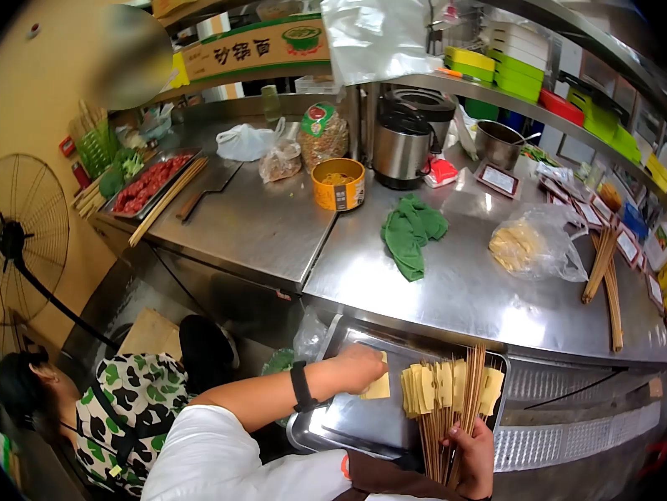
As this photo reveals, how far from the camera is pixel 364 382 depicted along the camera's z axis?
0.36m

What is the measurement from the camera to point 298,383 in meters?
0.32

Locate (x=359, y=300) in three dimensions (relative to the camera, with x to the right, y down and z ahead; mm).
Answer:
(47, 89, 447)

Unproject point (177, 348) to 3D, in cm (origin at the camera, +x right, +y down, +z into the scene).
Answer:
(-60.1, 37.7, 79.8)

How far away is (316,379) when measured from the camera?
0.33 metres

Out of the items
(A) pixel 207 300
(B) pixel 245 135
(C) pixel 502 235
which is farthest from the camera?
(A) pixel 207 300

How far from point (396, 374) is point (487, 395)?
19.1cm

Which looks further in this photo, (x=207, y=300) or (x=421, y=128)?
(x=207, y=300)

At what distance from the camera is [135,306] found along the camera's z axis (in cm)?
141.3

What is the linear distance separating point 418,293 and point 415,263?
0.06 metres

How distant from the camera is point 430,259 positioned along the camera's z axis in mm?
496

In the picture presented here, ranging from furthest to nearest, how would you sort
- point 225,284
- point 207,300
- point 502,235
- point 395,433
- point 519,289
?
point 207,300 → point 225,284 → point 502,235 → point 519,289 → point 395,433

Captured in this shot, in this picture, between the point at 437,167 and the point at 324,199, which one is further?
the point at 437,167

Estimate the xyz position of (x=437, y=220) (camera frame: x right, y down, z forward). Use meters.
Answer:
(0.225, -0.066, 0.519)

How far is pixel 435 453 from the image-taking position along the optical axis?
12.19 inches

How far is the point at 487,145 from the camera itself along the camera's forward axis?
0.71 meters

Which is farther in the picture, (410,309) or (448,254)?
(448,254)

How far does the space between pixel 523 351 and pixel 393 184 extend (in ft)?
1.66

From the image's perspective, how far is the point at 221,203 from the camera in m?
0.64

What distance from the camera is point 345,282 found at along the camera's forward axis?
47.3 centimetres

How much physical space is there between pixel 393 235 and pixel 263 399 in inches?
14.79

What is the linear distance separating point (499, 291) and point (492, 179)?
1.314ft

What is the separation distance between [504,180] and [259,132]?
31.77 inches
